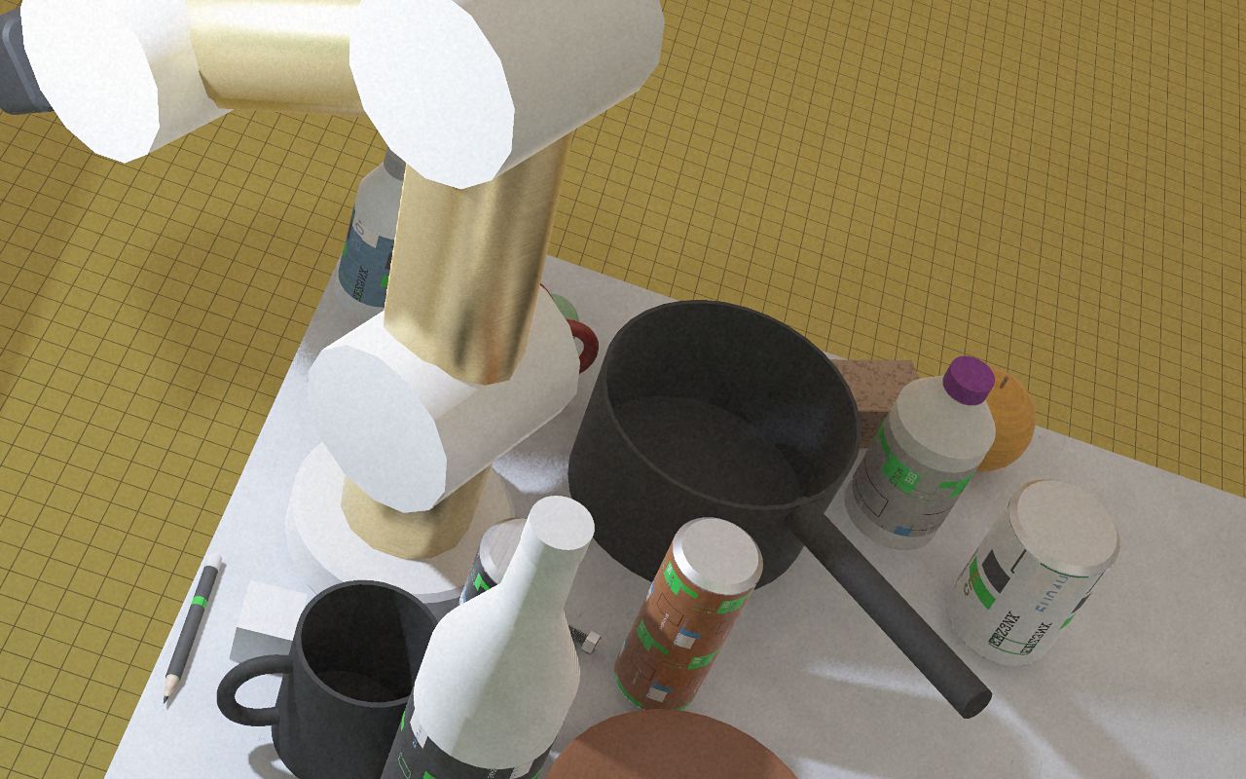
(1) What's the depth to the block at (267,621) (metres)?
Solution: 1.16 m
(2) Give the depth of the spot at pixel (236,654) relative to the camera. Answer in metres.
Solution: 1.18 m
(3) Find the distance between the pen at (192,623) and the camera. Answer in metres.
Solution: 1.18 m
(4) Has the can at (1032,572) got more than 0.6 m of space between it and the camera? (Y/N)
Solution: Y
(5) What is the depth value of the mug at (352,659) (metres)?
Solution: 1.18 m
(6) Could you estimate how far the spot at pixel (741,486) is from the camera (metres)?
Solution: 1.37 m
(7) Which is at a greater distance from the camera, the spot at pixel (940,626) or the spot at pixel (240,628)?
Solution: The spot at pixel (940,626)
